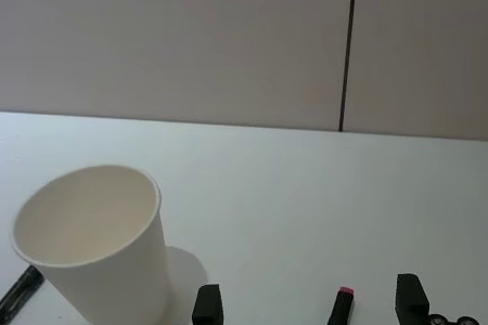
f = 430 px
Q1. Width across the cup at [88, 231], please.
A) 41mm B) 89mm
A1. B) 89mm

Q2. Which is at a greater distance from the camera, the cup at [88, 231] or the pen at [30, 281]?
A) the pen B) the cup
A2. A) the pen

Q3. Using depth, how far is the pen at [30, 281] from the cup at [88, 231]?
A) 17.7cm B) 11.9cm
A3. B) 11.9cm

